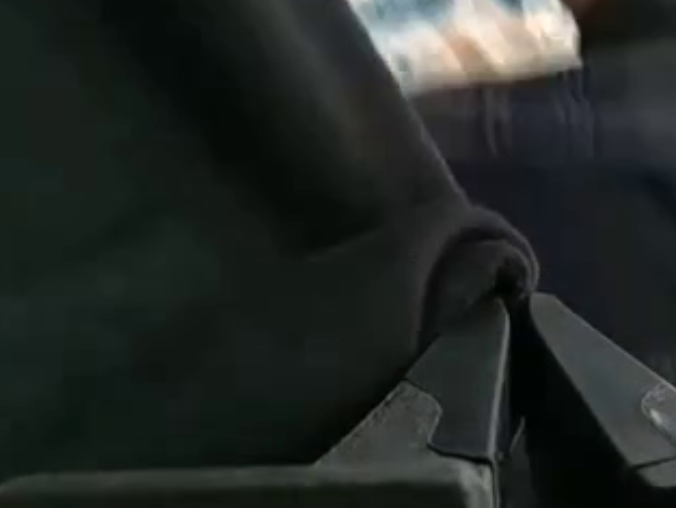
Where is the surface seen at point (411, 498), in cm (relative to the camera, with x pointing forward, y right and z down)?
(3.6, 0.4, 1.2)

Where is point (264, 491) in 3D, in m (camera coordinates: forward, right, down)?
(0.037, -0.003, 0.012)

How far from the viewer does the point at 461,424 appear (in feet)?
0.215

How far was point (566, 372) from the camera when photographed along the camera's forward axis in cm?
7.5

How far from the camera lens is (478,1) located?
1.972m

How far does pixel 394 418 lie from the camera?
0.068 m

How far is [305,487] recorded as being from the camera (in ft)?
0.120

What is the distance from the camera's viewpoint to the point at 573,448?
0.238ft

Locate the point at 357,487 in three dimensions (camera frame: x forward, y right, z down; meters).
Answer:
(0.036, 0.001, 0.012)

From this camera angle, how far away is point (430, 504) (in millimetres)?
35

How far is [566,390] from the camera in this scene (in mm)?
73

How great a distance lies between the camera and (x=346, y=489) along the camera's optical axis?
36 mm
